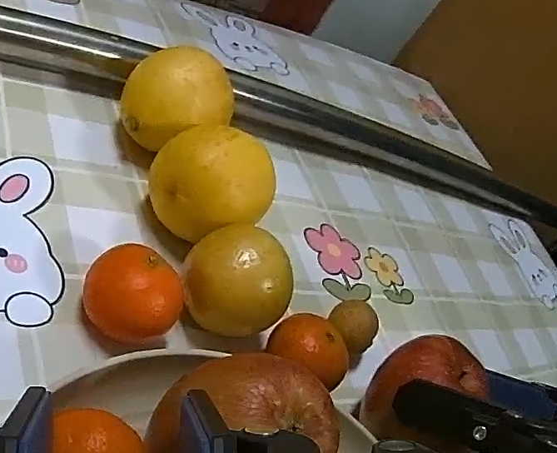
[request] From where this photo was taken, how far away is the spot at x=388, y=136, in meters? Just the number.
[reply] 0.438
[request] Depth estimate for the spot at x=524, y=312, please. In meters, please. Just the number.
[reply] 0.450
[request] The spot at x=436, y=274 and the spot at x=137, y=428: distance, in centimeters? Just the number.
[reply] 25.8
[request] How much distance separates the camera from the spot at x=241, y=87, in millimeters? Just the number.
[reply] 357
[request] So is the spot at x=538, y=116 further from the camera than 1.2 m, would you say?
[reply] no
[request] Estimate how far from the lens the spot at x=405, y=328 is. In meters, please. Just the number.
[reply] 0.342
